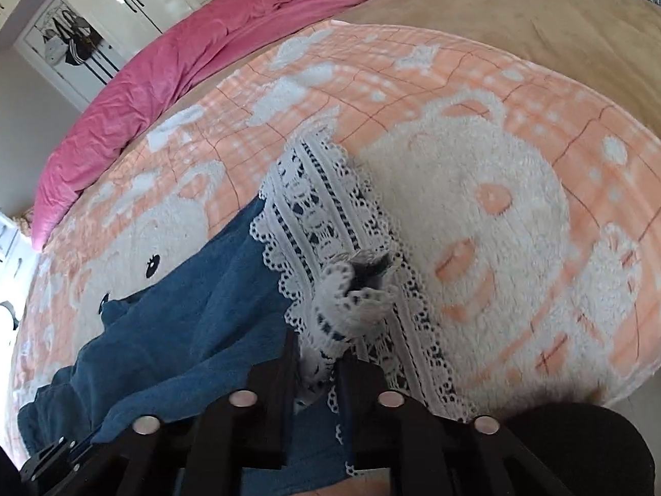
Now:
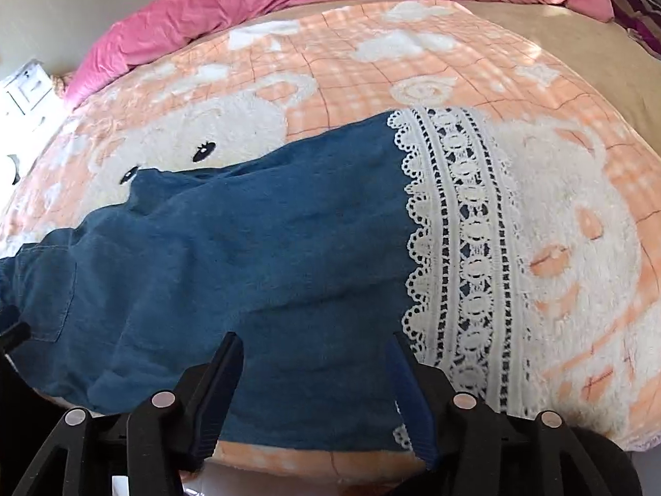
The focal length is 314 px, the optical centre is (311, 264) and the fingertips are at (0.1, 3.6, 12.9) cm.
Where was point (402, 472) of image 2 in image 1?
[384, 492]
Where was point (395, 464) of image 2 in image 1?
[370, 486]
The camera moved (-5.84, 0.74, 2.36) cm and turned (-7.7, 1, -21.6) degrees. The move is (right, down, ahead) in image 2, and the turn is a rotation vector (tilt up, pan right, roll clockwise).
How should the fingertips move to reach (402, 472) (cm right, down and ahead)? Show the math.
Match in image 1: (384, 492)
Lens distortion: too large to triangulate
Depth by eye ≈ 13.8 cm
Right of the camera ≈ 5.0 cm
Down from the camera ≈ 11.3 cm
Offset = (right, down, depth) − fingertips = (5.0, 11.3, 13.8) − (0.1, 3.6, 12.9) = (4.9, 7.7, 0.9) cm
If I closed now, would that point be between the fingertips? no
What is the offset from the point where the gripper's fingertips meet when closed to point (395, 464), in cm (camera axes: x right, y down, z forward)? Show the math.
Match in image 1: (370, 486)
Lens distortion: too large to triangulate
Depth by eye ≈ 13.7 cm
Right of the camera ≈ 4.5 cm
Down from the camera ≈ 10.6 cm
Offset = (right, down, depth) − fingertips = (4.5, 10.6, 13.7) − (0.1, 3.6, 12.9) = (4.4, 7.0, 0.8) cm
If I closed now, would that point be between the fingertips? no
